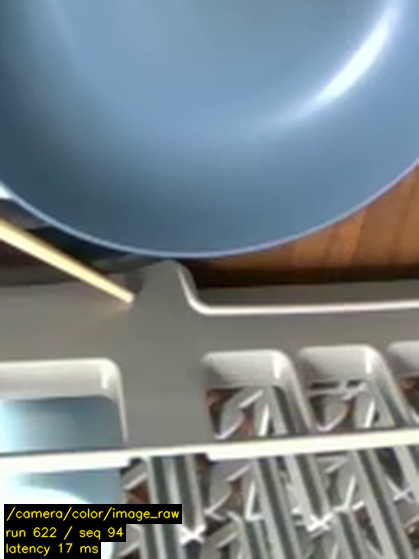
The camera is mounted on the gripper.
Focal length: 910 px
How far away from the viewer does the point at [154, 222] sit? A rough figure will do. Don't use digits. thirty-five centimetres
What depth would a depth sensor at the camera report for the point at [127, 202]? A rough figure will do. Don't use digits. thirty-five centimetres
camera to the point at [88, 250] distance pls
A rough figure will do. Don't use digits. thirty-nine centimetres
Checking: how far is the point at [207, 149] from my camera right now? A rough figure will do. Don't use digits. thirty-seven centimetres
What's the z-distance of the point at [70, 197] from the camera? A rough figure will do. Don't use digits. thirty-four centimetres
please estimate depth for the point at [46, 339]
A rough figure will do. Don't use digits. thirty-nine centimetres
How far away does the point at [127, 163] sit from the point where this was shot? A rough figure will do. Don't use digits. thirty-six centimetres
